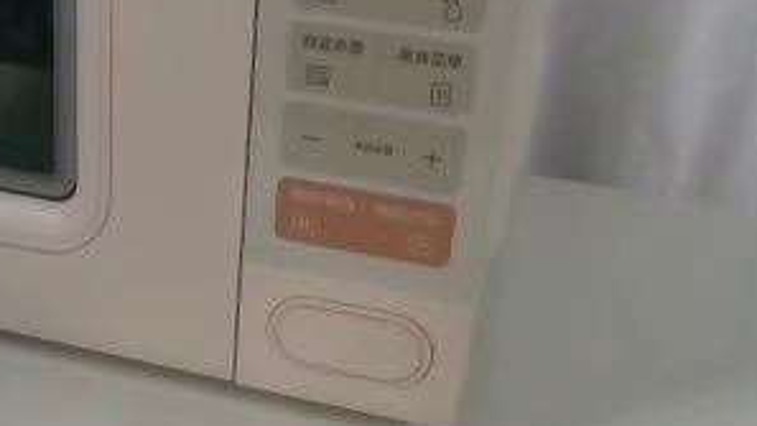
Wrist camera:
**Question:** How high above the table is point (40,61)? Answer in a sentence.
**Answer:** It's 122 millimetres up.

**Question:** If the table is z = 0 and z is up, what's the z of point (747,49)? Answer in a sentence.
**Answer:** It's 69 millimetres up.

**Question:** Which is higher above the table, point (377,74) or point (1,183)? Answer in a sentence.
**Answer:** It's point (377,74).

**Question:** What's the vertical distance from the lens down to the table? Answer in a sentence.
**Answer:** The camera is at 240 millimetres.

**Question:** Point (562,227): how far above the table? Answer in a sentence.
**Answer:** It's 0 millimetres up.

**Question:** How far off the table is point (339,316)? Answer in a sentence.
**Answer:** It's 52 millimetres up.

